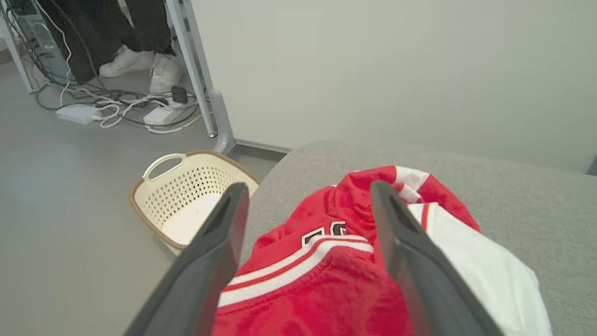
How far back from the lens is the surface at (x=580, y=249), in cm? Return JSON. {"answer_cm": 26.4}
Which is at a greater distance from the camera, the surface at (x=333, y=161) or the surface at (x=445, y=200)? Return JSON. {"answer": "surface at (x=333, y=161)"}
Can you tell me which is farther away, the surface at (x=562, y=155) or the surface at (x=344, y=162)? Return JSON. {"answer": "surface at (x=562, y=155)"}
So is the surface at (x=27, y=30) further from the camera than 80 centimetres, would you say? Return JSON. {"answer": true}
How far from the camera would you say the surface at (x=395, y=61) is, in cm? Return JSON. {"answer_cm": 64.1}
